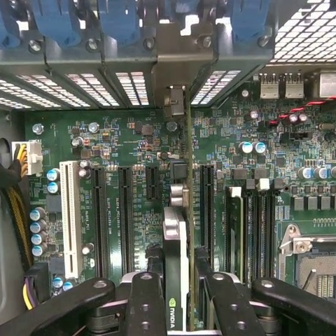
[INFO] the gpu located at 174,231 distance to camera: 13 centimeters
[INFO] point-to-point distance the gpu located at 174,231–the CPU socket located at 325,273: 16 centimeters
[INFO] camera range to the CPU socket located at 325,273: 22 centimeters
